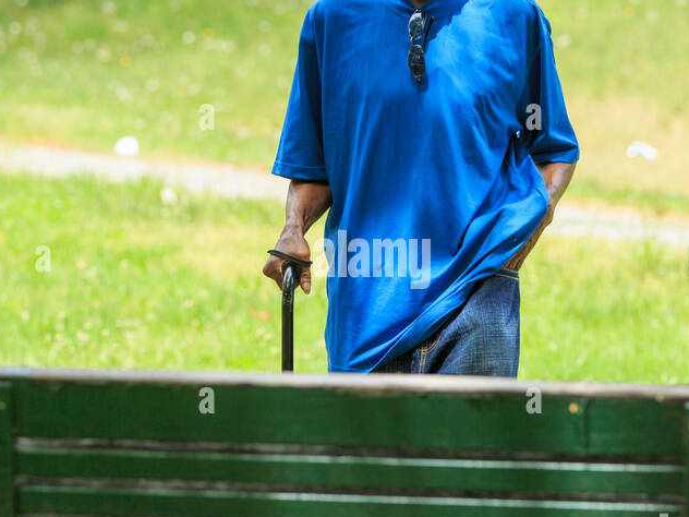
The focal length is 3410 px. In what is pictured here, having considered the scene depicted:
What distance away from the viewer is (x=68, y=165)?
2990 cm

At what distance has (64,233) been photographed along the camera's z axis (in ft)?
79.3

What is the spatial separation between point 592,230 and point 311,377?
19.8 m

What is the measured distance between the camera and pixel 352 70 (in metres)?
8.45

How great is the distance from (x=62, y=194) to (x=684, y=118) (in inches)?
462

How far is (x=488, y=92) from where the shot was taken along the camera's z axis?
836 centimetres

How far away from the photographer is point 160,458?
21.5 ft

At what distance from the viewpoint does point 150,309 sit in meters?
20.7

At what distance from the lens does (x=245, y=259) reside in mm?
23306

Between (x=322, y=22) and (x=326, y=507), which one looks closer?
(x=326, y=507)

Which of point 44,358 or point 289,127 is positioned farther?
point 44,358

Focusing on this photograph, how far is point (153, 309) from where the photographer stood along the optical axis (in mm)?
20680

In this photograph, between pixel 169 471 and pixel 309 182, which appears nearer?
pixel 169 471

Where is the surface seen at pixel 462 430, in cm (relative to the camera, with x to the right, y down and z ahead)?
(22, 32, 638)

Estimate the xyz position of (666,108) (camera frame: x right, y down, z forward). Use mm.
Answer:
(3508, -1632, 37159)

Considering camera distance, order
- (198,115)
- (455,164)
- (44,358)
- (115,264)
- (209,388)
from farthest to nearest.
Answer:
(198,115) > (115,264) > (44,358) > (455,164) > (209,388)

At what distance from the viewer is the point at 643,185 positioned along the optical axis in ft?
103

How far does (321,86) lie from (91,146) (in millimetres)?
24008

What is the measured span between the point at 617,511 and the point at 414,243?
2.01m

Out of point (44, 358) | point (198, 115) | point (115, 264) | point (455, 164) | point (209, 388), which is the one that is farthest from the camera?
point (198, 115)

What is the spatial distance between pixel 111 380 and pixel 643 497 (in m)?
1.04

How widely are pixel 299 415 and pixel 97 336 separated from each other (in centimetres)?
1323

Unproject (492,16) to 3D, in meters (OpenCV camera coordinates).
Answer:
(0.37, -0.60, 8.46)
